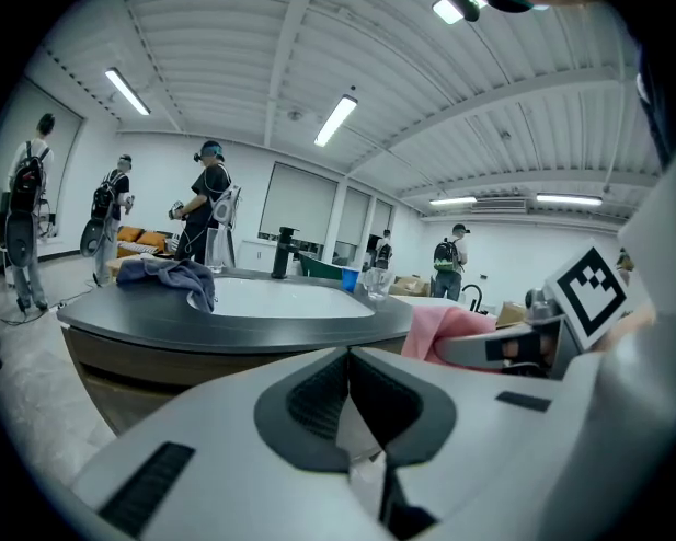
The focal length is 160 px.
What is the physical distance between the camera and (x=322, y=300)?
460mm

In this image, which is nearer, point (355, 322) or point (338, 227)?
point (355, 322)

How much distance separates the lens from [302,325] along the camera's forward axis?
27.2 cm

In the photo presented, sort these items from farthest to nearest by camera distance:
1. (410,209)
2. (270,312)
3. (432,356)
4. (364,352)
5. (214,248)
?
(410,209) > (214,248) > (270,312) > (432,356) > (364,352)

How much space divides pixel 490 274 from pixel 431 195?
253.5 centimetres

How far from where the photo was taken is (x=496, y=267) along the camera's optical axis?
10.436ft

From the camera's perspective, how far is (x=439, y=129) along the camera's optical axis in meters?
1.727

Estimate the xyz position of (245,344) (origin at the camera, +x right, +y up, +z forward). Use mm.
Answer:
(-116, -93, 185)

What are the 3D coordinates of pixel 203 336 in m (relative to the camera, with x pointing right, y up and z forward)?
(-0.171, -0.084, 0.171)

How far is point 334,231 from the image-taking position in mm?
4059

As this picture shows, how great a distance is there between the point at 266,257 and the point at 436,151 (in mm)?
3596

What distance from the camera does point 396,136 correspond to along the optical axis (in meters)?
2.182

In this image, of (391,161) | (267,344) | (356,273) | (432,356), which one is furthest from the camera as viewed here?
(391,161)

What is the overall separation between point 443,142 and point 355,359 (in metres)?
3.253

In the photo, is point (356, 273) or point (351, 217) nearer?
point (356, 273)

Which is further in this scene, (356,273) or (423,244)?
(423,244)

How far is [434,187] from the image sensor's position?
3.378m

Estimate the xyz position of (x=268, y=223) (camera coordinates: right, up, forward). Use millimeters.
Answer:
(-1513, 1018, 3439)

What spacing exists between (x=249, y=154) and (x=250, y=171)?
0.373m

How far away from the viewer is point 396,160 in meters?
2.895

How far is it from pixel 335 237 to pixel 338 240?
0.158 metres

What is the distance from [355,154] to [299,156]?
3.922ft

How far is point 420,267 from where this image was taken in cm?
533.7
